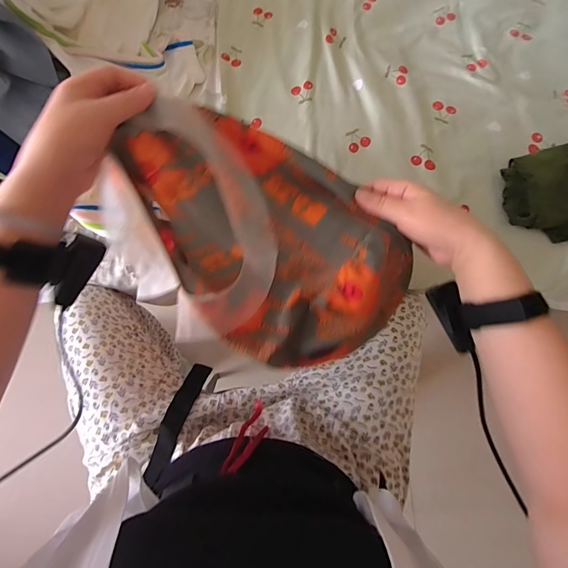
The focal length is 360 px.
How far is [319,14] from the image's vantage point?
677mm

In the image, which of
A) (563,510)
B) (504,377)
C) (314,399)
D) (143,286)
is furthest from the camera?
(314,399)

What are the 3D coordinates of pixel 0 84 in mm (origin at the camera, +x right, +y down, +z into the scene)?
(-426, -298, 484)

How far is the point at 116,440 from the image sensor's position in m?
0.517

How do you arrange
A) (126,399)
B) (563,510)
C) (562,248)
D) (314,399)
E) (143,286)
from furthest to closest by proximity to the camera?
(562,248) > (314,399) > (126,399) > (143,286) > (563,510)

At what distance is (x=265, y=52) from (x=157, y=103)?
47.6 centimetres

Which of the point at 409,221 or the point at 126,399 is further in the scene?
the point at 126,399

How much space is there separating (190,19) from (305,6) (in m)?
0.240

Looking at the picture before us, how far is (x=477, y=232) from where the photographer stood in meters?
0.334

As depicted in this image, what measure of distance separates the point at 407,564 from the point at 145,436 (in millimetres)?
363

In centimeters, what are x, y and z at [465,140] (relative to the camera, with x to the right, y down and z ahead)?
(33.2, -26.8, 65.8)

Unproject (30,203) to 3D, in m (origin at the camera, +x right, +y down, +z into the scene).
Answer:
(-0.198, -0.063, 0.266)

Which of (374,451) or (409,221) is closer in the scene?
(409,221)

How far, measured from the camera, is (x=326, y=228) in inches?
14.44

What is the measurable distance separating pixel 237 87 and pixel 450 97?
1.330 ft

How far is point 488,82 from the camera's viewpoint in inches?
26.58

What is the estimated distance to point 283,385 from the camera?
590 millimetres

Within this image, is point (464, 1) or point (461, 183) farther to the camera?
point (464, 1)

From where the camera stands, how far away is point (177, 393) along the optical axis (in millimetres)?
567

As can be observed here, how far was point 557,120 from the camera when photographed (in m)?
0.673

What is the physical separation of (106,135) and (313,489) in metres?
0.412

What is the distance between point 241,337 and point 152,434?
22.6 cm

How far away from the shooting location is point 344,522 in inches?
14.59
